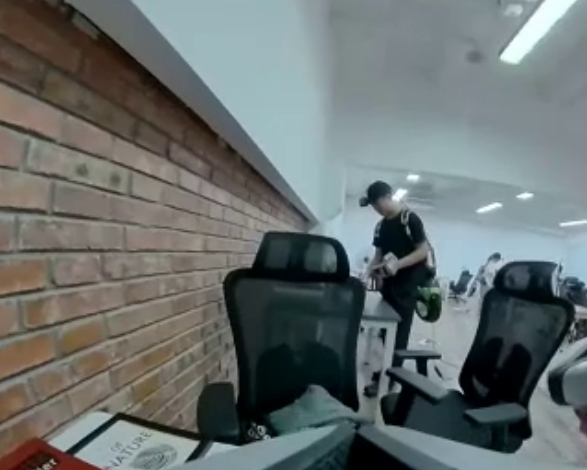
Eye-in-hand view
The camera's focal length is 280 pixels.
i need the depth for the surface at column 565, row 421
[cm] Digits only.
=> 114.8
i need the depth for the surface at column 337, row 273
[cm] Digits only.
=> 101.4
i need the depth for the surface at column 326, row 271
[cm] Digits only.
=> 101.3
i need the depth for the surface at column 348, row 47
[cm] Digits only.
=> 259.7
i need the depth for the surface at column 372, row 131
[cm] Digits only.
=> 294.8
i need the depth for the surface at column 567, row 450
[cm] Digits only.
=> 85.8
